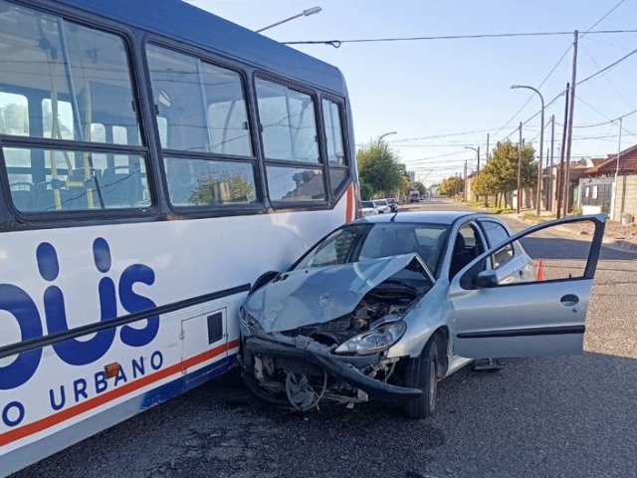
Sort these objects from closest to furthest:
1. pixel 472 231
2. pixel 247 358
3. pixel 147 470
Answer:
pixel 147 470, pixel 247 358, pixel 472 231

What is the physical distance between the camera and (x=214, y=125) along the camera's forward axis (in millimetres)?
4348

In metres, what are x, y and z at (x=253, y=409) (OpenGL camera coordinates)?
(-0.56, -1.46, -4.48)

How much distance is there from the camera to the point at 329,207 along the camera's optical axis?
6145mm

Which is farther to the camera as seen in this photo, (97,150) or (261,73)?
(261,73)

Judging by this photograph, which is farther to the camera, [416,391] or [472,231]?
[472,231]

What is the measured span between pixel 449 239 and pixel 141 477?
329 cm

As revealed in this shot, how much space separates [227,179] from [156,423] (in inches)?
81.5

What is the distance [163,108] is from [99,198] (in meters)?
0.90

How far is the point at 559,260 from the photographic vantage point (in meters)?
13.2

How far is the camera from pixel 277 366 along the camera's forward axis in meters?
4.14

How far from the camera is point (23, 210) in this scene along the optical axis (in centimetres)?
283

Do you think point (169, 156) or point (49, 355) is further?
point (169, 156)

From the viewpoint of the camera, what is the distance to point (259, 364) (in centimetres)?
417

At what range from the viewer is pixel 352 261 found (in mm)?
5102

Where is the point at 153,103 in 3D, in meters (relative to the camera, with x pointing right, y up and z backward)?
(-1.16, 0.96, -3.70)

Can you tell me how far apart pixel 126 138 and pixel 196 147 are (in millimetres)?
712

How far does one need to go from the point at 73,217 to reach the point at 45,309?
21.8 inches

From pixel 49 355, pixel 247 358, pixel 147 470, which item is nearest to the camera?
pixel 49 355

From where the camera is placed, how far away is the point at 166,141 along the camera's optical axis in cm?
384

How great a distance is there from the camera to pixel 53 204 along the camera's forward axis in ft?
9.93

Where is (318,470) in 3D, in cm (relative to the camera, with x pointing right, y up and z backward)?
(0, -153, -348)

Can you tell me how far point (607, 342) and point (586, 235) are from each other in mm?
15511
